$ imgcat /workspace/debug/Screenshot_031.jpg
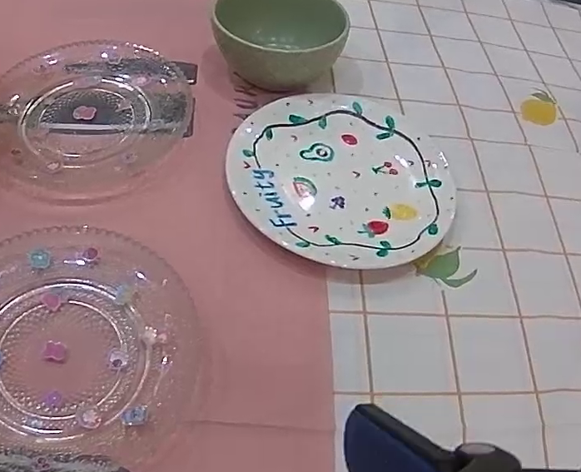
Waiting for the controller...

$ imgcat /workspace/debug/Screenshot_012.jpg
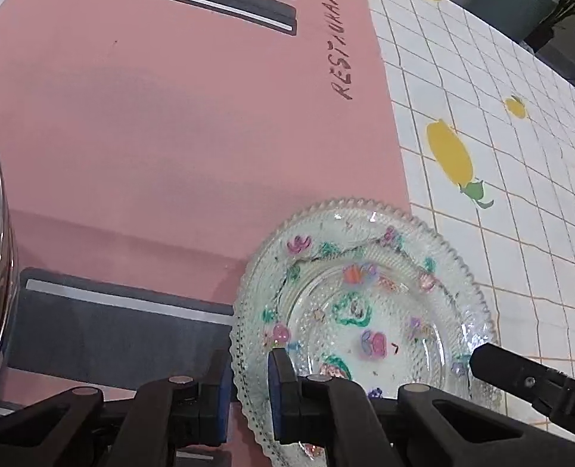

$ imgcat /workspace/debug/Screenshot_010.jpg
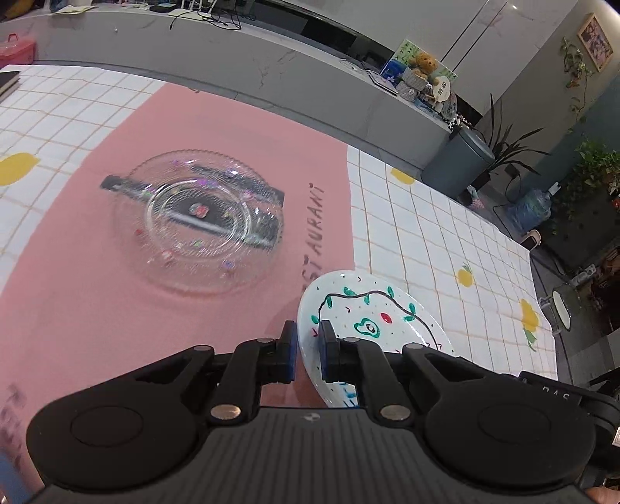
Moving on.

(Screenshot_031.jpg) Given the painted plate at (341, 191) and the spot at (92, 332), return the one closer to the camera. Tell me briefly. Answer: The spot at (92, 332) sits closer.
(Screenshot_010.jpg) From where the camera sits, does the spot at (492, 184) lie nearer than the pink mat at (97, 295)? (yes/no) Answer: no
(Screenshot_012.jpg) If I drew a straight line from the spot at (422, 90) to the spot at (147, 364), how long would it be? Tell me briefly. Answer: The distance is about 0.320 meters.
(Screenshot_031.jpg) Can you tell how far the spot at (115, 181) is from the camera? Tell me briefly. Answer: About 0.381 meters.
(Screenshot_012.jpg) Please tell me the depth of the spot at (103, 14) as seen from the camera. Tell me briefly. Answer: Somewhere near 0.255 meters.
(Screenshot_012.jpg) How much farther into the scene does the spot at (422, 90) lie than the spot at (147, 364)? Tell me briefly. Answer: Depth difference is 0.195 meters.
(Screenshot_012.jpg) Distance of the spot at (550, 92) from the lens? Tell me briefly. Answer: Somewhere near 0.554 meters.
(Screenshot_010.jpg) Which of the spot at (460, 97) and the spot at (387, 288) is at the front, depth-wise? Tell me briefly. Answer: The spot at (387, 288) is nearer.
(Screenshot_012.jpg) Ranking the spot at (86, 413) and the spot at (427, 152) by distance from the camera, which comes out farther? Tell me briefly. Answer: The spot at (427, 152) is deeper.
